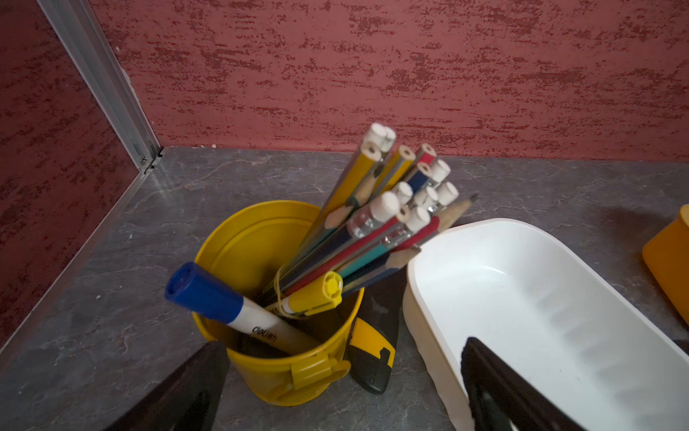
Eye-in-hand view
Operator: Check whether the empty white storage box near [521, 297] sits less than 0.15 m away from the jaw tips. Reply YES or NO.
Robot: NO
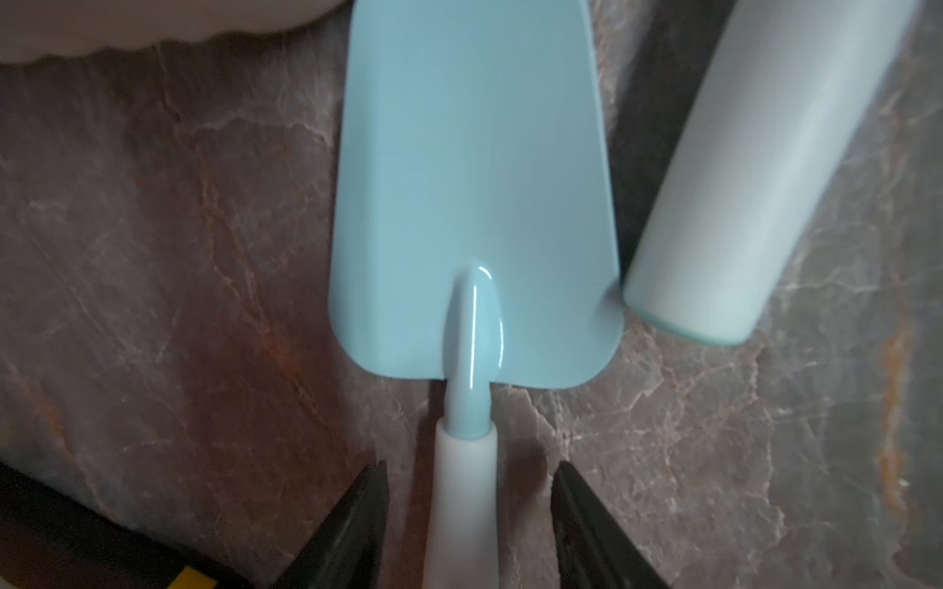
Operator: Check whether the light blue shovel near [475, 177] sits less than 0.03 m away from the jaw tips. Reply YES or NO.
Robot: NO
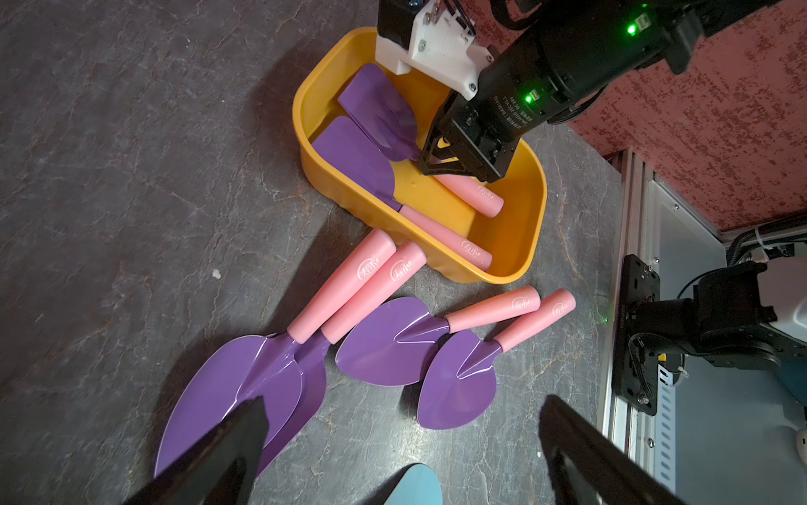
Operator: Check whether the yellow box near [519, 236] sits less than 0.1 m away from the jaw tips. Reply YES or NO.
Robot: NO
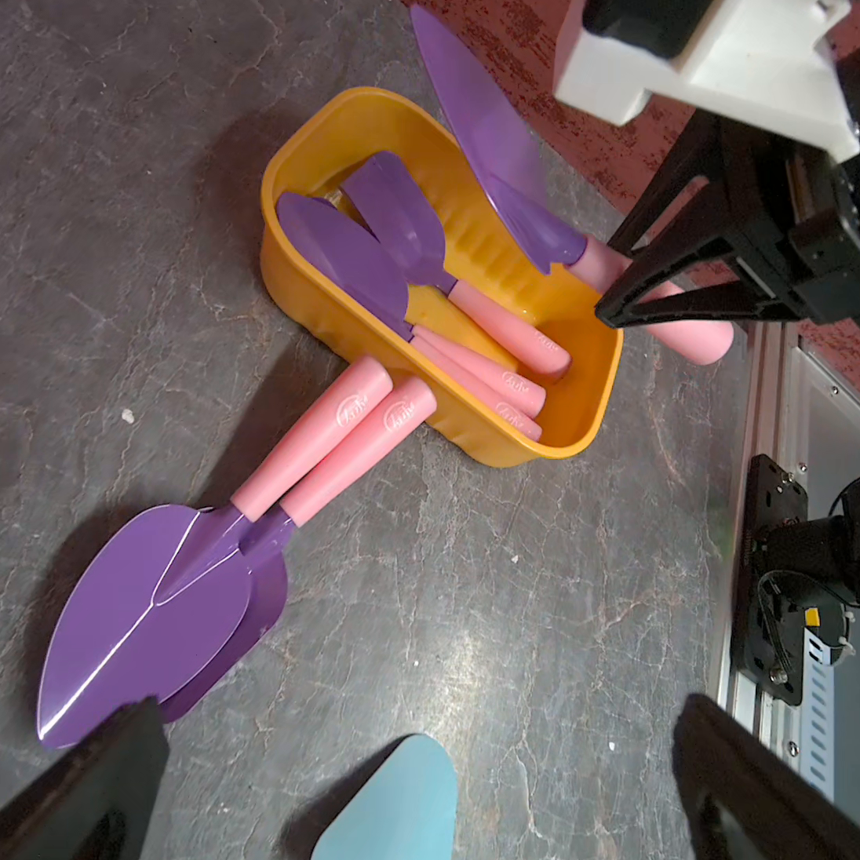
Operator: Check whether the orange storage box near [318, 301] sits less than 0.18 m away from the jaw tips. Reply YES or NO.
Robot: NO
